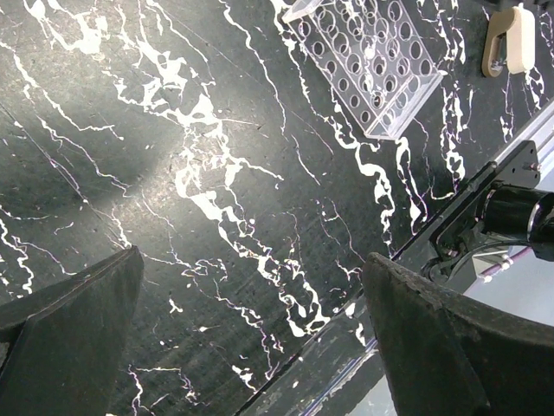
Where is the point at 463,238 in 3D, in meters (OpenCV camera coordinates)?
(0.219, 0.036, 0.450)

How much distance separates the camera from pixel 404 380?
0.11 m

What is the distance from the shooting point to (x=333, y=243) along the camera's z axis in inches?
14.20

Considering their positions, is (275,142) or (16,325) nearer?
(16,325)

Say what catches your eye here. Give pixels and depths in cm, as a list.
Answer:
- rack (367,61): 32.2 cm

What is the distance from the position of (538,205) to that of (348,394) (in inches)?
11.43

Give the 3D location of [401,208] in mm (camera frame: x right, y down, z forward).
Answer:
(129, 1, 399)

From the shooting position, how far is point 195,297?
297 millimetres

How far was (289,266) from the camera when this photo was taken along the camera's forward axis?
34.0cm

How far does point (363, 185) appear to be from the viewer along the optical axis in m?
0.36

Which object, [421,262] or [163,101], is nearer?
[163,101]

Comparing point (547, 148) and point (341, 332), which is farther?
point (547, 148)

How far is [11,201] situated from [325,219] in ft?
0.81

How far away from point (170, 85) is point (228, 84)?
0.139ft

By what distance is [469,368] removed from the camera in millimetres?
77

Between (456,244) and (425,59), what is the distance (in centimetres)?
22.8

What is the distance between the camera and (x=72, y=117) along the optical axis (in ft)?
0.74

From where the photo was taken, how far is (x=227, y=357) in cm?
32.6
